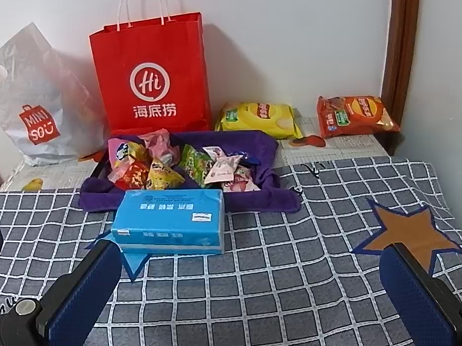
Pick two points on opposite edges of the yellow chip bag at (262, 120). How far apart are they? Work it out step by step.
Actual span ≈ 16.9 cm
Edge pixels: (219, 118), (295, 122)
Apparent span = √((295 − 219)² + (122 − 118)²) = 76 px
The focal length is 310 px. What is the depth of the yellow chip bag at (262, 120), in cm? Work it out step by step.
Distance = focal length × actual span / apparent span = 310 × 16.9 / 76 = 68.9 cm
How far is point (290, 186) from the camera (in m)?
0.535
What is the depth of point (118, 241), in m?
0.396
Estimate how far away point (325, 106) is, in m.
0.711
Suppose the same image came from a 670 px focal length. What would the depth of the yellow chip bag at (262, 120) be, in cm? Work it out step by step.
Distance = focal length × actual span / apparent span = 670 × 16.9 / 76 = 149.0 cm
